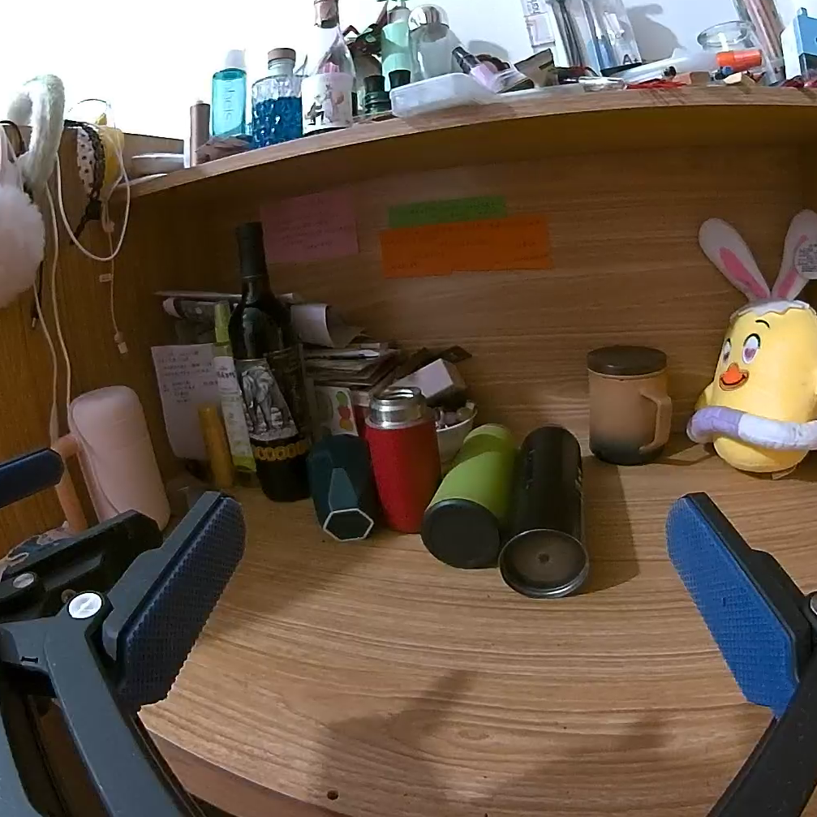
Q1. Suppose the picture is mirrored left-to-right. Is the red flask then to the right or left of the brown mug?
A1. Right

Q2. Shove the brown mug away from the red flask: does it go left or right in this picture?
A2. Right

